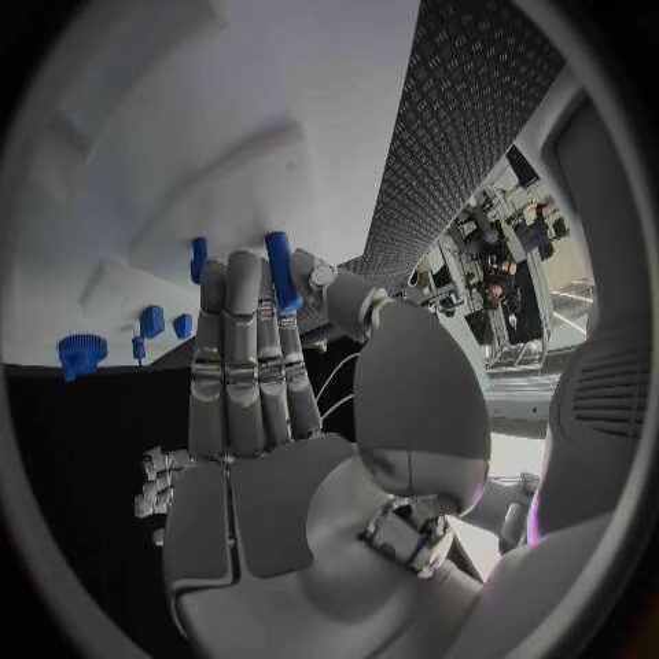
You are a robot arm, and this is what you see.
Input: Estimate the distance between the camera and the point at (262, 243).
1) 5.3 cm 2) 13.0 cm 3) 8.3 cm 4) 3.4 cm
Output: 2
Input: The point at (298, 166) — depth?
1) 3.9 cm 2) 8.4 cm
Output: 2
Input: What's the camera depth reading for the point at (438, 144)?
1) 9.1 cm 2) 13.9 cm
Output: 1
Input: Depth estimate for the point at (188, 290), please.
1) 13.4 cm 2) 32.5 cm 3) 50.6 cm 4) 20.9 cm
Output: 1
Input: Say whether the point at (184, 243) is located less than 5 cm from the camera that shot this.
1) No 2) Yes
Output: 1
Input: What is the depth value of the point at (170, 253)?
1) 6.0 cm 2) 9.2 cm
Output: 2
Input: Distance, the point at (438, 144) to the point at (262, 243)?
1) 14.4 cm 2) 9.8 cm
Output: 1
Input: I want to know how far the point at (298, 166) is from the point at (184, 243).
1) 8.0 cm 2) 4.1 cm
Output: 1
